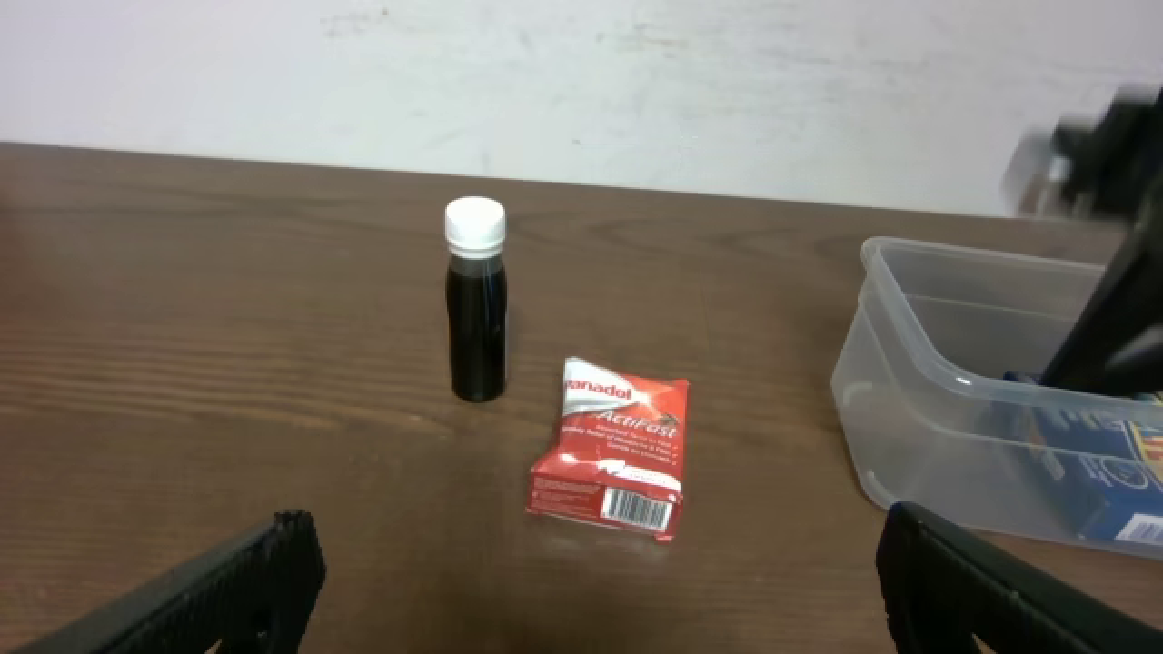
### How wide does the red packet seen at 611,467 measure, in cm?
around 6.2 cm

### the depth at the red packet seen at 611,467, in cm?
around 26.7 cm

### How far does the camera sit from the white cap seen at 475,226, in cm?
around 28.7 cm

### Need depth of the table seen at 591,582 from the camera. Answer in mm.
around 259 mm

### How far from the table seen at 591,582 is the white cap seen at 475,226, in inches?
around 6.8 in

